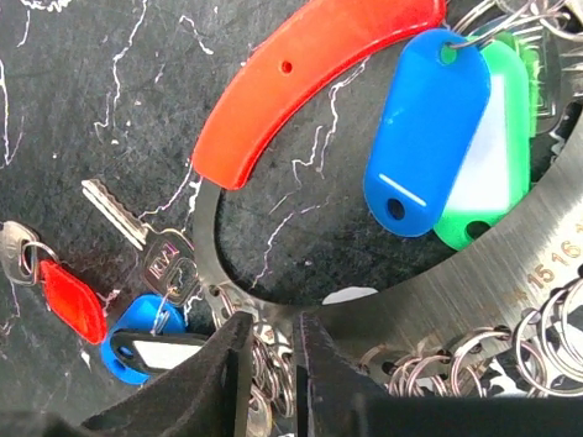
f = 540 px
Counting the red-tagged key @ (x=72, y=300) and the red handle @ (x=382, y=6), how many lie further right in the image than the red handle: one or none?

none

If this picture were rotated 90 degrees clockwise, which of the red handle or the red-tagged key @ (x=72, y=300) would be further left?

the red-tagged key

If the red-tagged key @ (x=72, y=300) gets picked up only if it is not farther from the camera than the red handle, does the red-tagged key @ (x=72, y=300) get picked up?

no

To hold on to the red handle for as long as possible while panning, which way should the camera go, left or right?

right

If the gripper must avoid moving toward the bare silver key @ (x=3, y=241), should it shift right or left in the camera image?

right

Taking the top-left corner as the origin, which would have the maximum y pixel coordinate, the red handle or the bare silver key @ (x=3, y=241)?

the bare silver key

